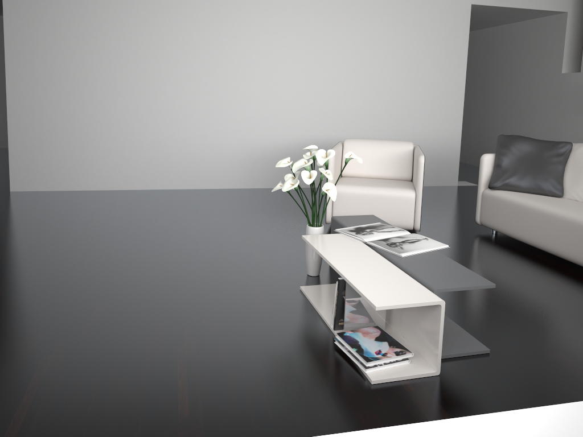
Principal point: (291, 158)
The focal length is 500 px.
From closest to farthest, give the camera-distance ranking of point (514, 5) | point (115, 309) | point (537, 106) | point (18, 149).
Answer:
point (115, 309) < point (18, 149) < point (514, 5) < point (537, 106)

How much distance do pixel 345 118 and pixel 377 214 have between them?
2.19 metres

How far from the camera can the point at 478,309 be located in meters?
2.65

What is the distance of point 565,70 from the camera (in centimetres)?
658

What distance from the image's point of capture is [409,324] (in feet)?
7.26

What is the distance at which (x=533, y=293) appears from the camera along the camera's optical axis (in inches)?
114

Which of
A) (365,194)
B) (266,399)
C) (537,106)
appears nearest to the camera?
(266,399)

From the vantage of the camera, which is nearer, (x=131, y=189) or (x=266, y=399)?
(x=266, y=399)

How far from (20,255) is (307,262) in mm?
1869

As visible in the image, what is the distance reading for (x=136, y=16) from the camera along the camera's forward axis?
208 inches

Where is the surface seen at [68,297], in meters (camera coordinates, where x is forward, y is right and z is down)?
(2.64, -1.17, 0.73)

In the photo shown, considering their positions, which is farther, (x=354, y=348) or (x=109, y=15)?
(x=109, y=15)

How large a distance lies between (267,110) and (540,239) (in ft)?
10.5

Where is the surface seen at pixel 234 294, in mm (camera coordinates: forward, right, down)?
(2749, -311, 747)

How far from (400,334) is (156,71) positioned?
4061 mm

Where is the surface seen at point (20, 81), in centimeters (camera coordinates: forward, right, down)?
(511, -277, -79)

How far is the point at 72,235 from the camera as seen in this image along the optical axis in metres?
3.74

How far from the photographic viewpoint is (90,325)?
92.2 inches

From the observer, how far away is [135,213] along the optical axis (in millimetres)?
4461

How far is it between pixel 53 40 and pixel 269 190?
2.76 m

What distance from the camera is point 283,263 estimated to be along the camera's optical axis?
3.27m

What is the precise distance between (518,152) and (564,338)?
2.01 m

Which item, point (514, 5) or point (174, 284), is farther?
point (514, 5)
